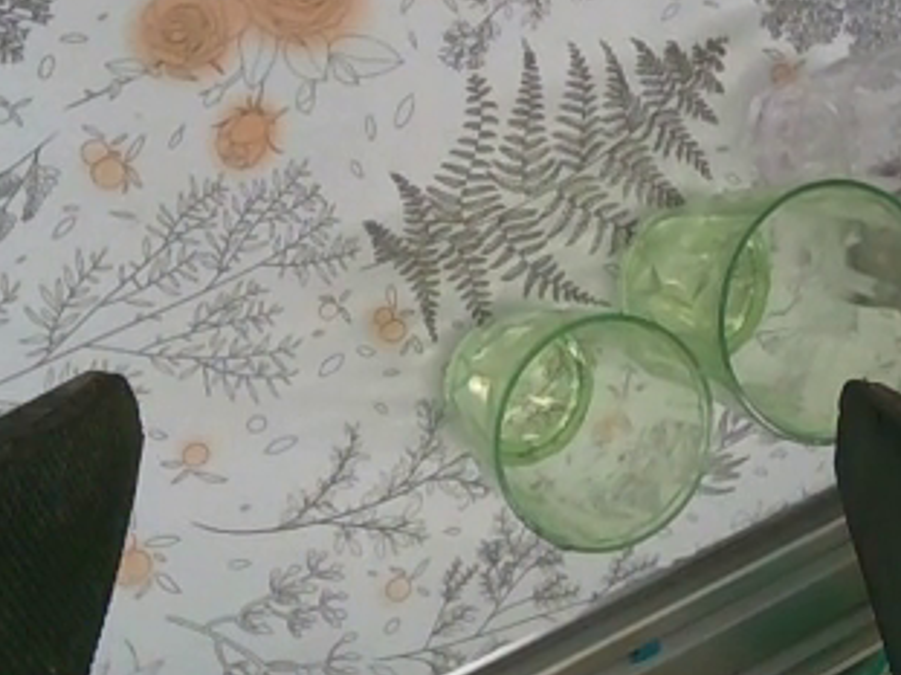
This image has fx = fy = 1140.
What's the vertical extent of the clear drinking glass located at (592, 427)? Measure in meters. ~0.08 m.
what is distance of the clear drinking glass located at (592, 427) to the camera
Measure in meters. ~0.40 m.
